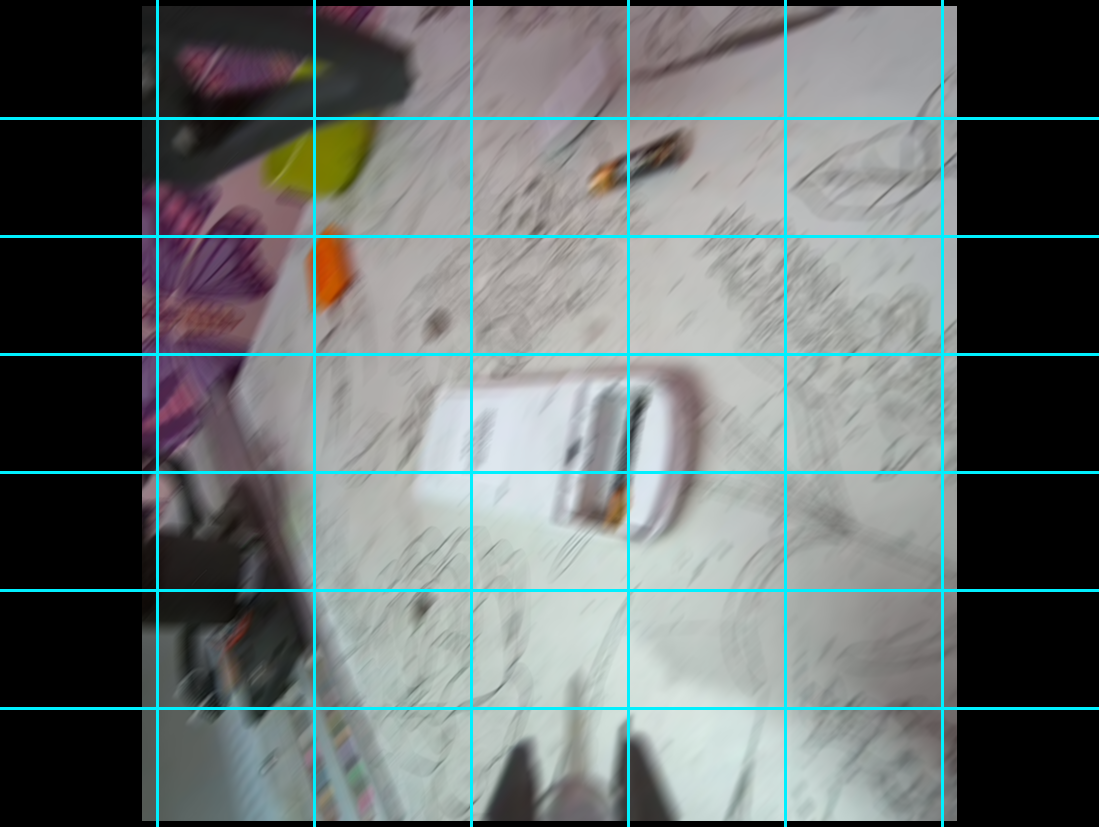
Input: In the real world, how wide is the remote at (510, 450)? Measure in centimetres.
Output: 5.4 cm
